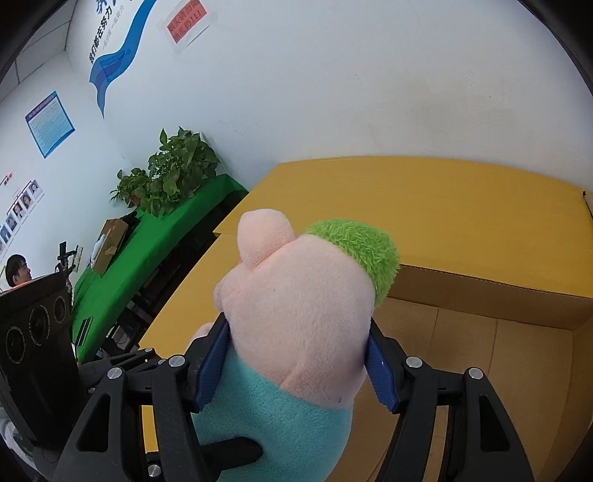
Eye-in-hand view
camera-to-point (249,254) distance:
11 centimetres
Euclidean distance point (322,402) to point (412,307):
24 centimetres
point (427,377) z distance from camera:
6 centimetres
depth of point (428,148):
48 centimetres
nearer of point (322,402) and point (412,307):
point (322,402)
